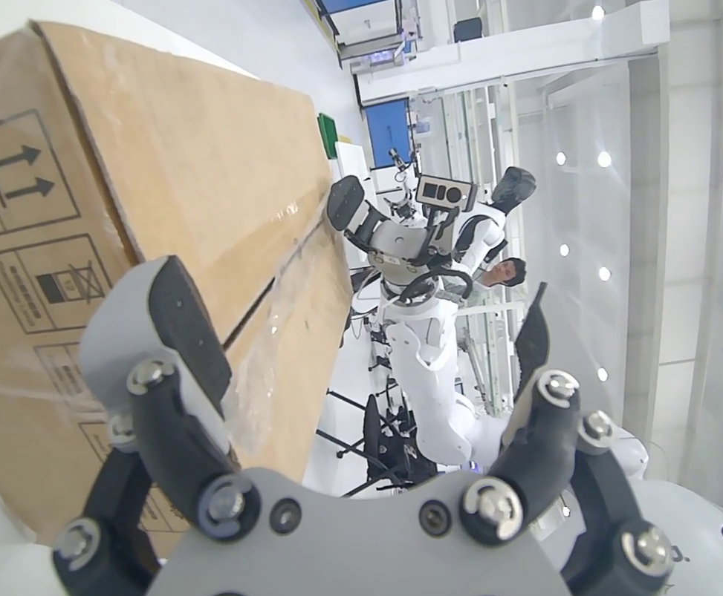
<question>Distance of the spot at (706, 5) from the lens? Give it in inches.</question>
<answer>124.0 inches</answer>
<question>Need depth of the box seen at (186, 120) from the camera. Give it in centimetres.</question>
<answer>14.3 centimetres</answer>
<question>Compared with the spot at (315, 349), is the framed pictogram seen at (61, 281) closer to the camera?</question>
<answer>yes</answer>
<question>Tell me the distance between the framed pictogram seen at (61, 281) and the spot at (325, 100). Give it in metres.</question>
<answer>4.395 metres</answer>
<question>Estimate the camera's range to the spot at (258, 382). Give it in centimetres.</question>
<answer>18.3 centimetres</answer>
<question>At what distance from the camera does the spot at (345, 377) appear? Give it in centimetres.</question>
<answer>351.2 centimetres</answer>
